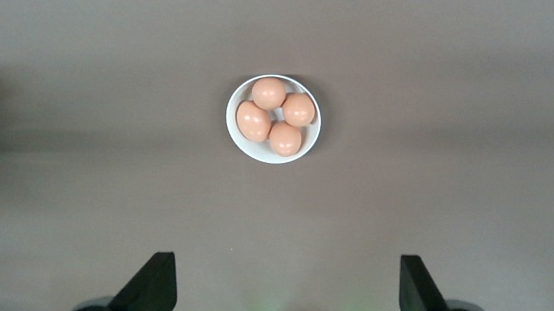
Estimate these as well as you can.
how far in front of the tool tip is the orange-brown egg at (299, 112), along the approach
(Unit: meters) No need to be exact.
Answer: roughly 0.31 meters
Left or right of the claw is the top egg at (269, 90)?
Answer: left
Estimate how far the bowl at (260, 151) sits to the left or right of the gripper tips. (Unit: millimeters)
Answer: 61 millimeters to the left
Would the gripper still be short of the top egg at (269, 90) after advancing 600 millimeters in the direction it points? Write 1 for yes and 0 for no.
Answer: 0
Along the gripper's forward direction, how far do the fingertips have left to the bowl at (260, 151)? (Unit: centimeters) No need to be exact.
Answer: roughly 35 centimeters
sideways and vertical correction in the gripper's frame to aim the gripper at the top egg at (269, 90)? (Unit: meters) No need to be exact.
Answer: 0.04 meters to the left, 0.07 meters up
